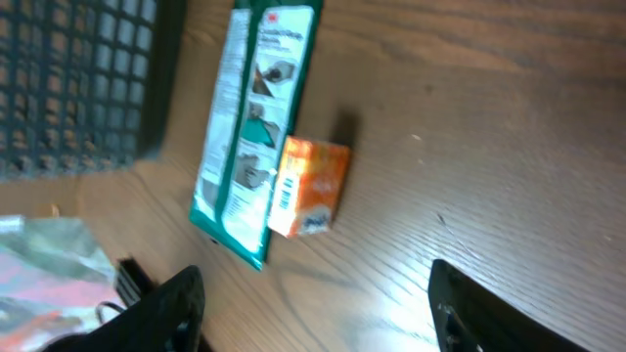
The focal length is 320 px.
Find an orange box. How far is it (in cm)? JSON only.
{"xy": [314, 161], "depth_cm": 23.5}
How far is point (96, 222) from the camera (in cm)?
70.4
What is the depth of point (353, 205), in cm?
26.3
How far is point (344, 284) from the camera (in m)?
0.268
